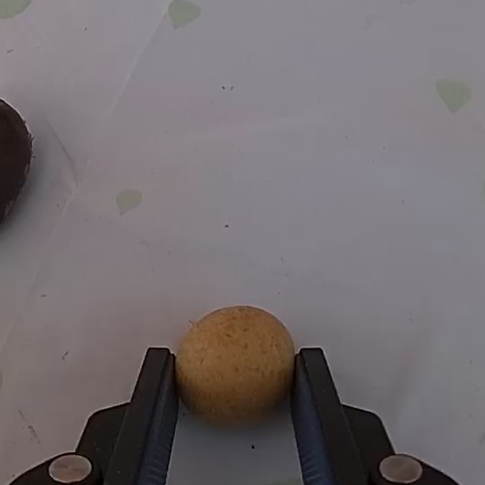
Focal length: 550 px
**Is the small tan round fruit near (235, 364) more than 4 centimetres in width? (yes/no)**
no

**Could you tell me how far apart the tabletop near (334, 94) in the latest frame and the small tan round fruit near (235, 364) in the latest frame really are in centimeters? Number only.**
8.9

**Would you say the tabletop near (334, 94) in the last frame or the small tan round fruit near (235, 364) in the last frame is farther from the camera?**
tabletop

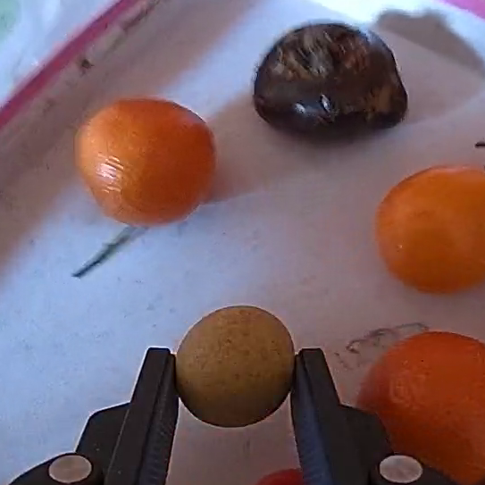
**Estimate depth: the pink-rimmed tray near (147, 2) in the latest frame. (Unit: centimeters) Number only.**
20.3

